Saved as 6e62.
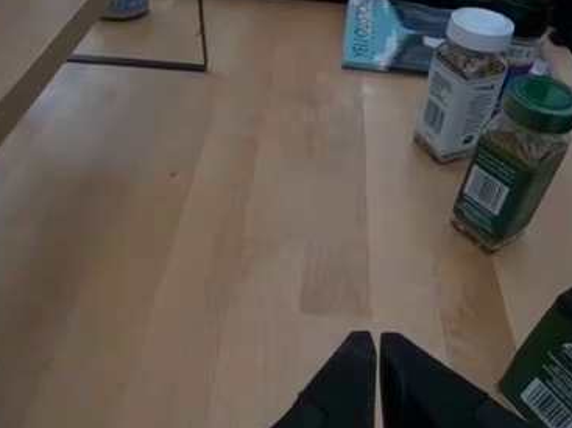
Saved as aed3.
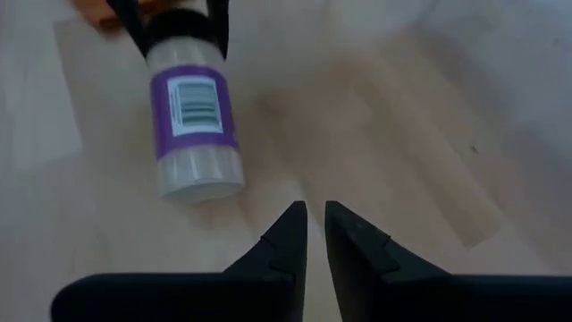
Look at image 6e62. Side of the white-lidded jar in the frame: right.
